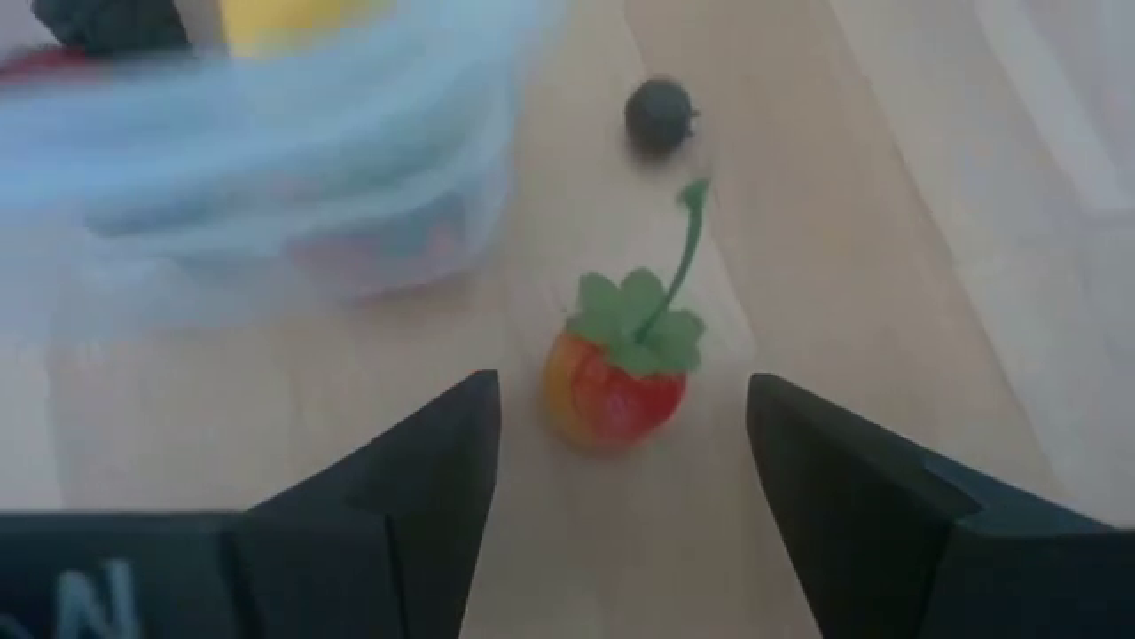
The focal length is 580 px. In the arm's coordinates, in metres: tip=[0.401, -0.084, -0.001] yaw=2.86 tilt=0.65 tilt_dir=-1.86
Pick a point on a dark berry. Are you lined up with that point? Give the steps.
Dark berry: pixel (660, 116)
Spot straight below the gripper: (620, 416)
Gap right in the picture ≈ 0.011 m
Gap up in the picture ≈ 0.067 m
Picture right, in the arm's axes = (cos(yaw), sin(yaw)) = (cos(2.86), sin(2.86)) = (-0.961, 0.278)
Picture up, in the arm's axes = (-sin(yaw), cos(yaw)) = (-0.278, -0.961)
Move = gap right × picture right + gap up × picture up = 0.011 × (-0.961, 0.278) + 0.067 × (-0.278, -0.961) = (-0.029, -0.061) m
New position = tip + move = (0.401, -0.084) + (-0.029, -0.061) = (0.372, -0.145) m
Length of the move = √((-0.029)² + (-0.061)²) = 0.068 m
Lined up (within 0.02 m)? 0.068 ≥ 0.02, so no
